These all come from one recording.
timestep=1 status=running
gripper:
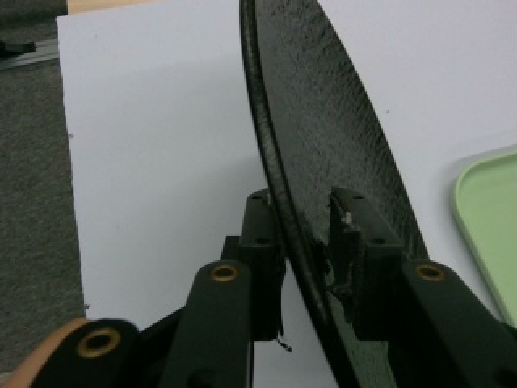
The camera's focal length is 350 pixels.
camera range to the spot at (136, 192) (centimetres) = 25.2
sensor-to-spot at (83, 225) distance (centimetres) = 24.2
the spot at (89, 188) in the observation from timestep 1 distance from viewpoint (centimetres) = 25.3
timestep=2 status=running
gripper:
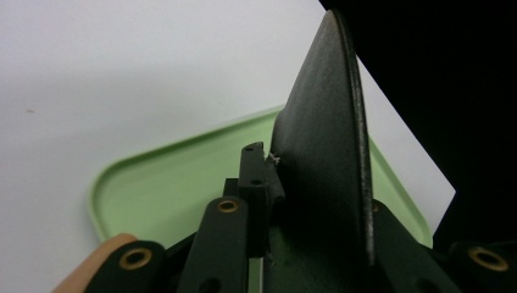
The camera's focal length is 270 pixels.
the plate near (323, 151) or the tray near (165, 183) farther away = tray
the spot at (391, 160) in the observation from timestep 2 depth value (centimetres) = 45.6
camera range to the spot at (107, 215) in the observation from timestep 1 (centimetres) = 24.5
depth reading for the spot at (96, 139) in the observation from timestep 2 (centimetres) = 22.4
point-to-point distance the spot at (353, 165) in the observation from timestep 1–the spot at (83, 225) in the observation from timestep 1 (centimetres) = 18.3
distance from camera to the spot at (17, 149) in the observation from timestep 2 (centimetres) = 19.2
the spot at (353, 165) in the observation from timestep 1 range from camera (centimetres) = 17.0
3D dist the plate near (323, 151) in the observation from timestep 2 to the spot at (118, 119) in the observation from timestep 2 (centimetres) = 22.8
